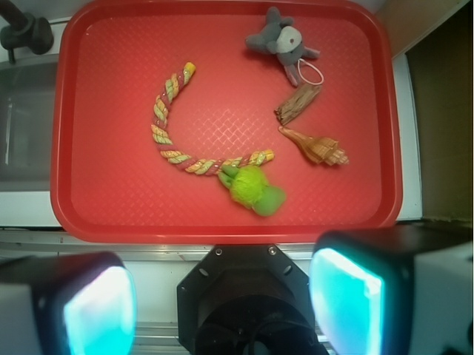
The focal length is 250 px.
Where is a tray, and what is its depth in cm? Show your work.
Location: (104, 214)
Opposite edges: (54, 122), (396, 122)
Size in pixels = 396 − 54 = 342 px
Real size ≈ 41.4 cm
Distance = focal length × real size ÷ size in pixels = 250 × 41.4 ÷ 342 = 30.3 cm
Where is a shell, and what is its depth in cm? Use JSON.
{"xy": [317, 148], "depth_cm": 26.8}
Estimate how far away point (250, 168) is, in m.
0.26
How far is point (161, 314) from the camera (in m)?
0.28
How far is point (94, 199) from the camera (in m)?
0.29
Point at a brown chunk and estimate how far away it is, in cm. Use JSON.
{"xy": [298, 104], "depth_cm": 27.9}
